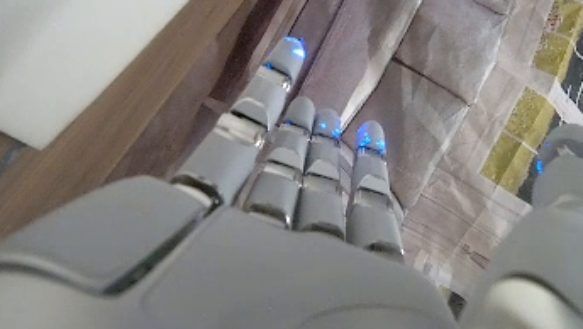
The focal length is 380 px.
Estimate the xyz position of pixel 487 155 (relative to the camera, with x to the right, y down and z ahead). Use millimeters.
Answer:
(320, -13, 566)

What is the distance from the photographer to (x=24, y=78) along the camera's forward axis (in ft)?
0.880

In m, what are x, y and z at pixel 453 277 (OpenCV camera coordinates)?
(0.285, 0.182, 0.625)

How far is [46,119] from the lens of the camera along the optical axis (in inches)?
12.72

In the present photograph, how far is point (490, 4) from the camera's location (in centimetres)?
60.8

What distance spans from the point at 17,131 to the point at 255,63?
325 millimetres

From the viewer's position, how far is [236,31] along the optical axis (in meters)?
0.588

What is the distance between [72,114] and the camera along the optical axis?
1.149 feet

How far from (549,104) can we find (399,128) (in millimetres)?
252

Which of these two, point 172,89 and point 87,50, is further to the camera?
point 172,89

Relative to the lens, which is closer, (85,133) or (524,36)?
(85,133)

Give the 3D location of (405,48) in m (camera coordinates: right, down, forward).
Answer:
(0.190, -0.177, 0.587)

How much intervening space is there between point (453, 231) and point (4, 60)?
584mm

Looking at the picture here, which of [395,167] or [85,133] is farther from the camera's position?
[395,167]

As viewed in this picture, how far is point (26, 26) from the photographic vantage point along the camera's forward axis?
0.237 metres

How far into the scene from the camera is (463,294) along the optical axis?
62.8 centimetres

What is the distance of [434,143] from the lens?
0.586 meters

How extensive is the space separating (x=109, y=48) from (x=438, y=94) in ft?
1.499

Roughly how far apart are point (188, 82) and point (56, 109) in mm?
273

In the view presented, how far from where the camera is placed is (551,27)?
570 mm

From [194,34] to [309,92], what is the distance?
0.169 meters

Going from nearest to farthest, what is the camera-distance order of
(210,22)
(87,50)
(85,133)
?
1. (87,50)
2. (85,133)
3. (210,22)

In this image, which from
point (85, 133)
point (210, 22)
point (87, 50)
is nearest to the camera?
point (87, 50)
